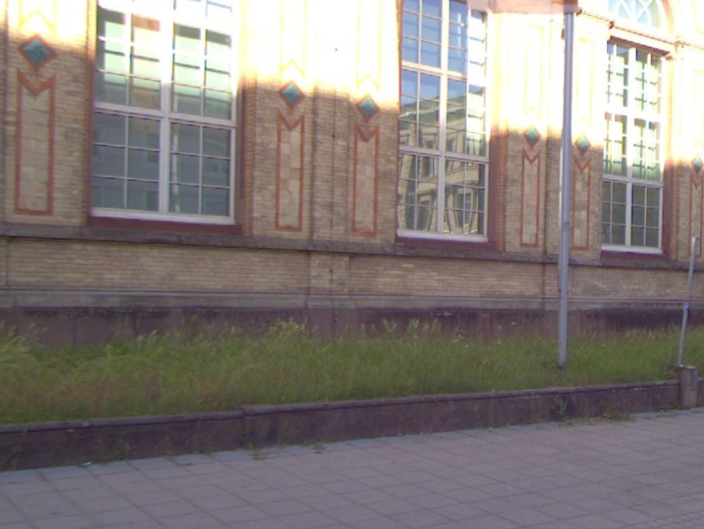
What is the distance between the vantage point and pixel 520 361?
10.1 metres

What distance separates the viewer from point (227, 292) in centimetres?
1346

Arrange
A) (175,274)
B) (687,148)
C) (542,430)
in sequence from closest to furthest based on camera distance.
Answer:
1. (542,430)
2. (175,274)
3. (687,148)

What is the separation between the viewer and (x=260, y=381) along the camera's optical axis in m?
7.83

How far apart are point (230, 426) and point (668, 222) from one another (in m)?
14.2

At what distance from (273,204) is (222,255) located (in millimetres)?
1102

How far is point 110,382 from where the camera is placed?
737 centimetres

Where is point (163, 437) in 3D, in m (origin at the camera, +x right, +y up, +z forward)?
(-1.38, -1.24, 6.98)

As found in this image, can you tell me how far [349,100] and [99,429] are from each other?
347 inches

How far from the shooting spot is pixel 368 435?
7879 mm

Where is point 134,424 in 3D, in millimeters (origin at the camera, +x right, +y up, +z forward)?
(-1560, -1125, 6879)

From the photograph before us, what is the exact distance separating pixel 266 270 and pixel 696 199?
10.3 meters

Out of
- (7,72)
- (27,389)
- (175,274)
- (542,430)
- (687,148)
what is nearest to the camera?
(27,389)

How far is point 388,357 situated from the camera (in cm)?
916

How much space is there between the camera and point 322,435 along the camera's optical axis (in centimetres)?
769

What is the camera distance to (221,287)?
13.5 m

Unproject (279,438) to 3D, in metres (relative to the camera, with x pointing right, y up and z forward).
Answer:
(-0.56, -1.34, 7.37)

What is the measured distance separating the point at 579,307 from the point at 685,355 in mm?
6509

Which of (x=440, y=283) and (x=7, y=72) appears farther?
(x=440, y=283)

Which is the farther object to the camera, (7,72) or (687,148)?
(687,148)

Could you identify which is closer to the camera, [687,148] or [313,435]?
[313,435]

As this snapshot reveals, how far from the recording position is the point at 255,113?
45.4ft

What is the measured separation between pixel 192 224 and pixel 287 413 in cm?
641
